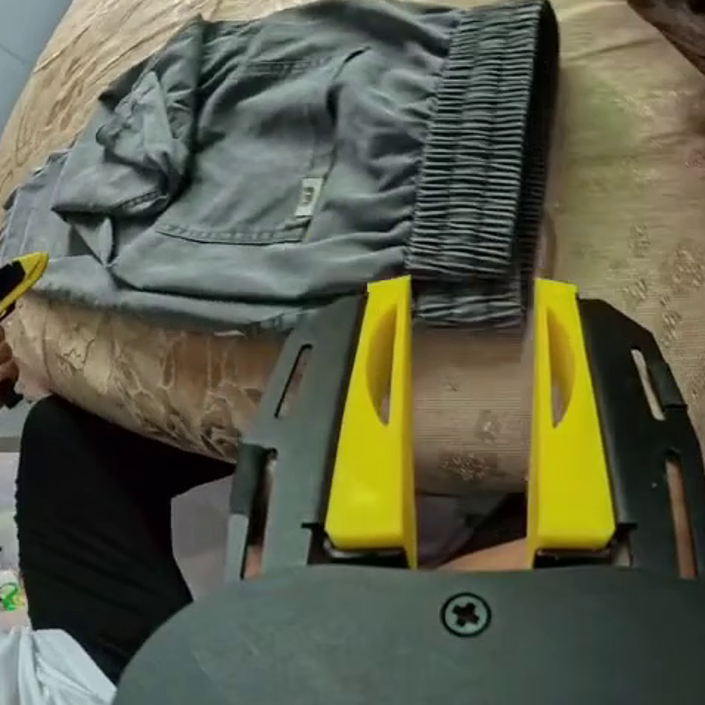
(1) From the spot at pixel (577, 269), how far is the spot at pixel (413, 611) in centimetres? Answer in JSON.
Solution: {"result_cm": 21.5}
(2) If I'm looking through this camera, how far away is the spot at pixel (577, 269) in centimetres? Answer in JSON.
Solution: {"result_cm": 20.7}
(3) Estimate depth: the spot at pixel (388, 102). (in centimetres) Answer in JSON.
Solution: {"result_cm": 24.7}
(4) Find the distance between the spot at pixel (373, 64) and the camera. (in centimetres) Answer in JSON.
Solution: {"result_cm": 27.1}
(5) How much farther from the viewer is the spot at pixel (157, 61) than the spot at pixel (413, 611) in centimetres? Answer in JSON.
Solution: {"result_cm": 36.1}
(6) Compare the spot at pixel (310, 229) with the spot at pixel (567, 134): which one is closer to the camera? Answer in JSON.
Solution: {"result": "spot at pixel (567, 134)"}
